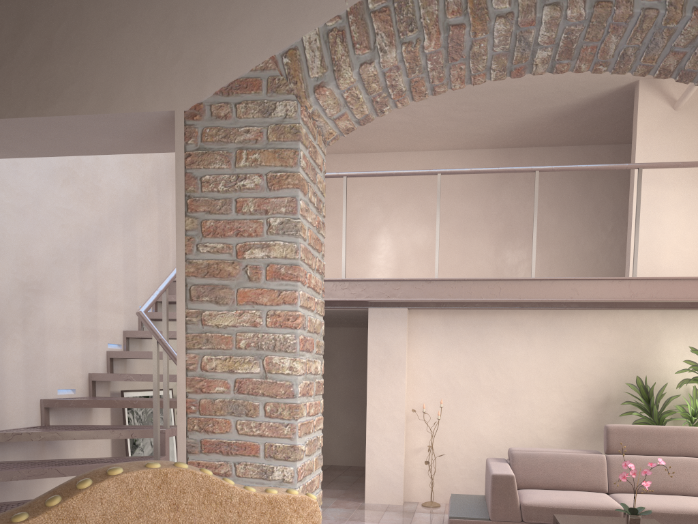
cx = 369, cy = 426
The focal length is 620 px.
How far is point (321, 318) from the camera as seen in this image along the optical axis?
2.50 m

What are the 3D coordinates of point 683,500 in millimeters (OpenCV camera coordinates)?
(2472, 577, 4874)

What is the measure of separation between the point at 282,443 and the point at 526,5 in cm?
162

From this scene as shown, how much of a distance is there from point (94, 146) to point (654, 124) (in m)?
5.57

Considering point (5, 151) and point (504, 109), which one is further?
point (504, 109)

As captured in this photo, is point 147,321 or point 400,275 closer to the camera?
point 147,321

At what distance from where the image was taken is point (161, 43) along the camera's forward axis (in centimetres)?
213

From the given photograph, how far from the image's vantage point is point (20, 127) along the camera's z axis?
91.3 inches

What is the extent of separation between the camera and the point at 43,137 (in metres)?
2.41

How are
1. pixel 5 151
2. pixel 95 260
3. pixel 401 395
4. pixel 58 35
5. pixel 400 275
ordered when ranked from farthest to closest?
1. pixel 400 275
2. pixel 401 395
3. pixel 95 260
4. pixel 5 151
5. pixel 58 35

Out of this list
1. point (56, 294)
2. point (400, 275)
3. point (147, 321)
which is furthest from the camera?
point (400, 275)

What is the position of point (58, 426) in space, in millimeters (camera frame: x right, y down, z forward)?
(-2171, -8, 4304)

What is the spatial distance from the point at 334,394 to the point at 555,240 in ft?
12.0

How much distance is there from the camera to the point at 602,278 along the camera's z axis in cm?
544

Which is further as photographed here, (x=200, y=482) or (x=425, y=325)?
(x=425, y=325)

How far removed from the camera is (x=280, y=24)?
6.77ft

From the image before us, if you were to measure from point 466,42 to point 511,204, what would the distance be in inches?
247

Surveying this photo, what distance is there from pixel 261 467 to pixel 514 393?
4.58 meters

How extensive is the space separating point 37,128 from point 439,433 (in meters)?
4.77

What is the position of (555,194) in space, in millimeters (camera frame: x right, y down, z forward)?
(2361, -2958, 7846)

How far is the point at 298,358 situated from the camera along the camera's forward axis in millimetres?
2152

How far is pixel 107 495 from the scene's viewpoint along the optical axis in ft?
2.13

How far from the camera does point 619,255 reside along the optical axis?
25.6 feet
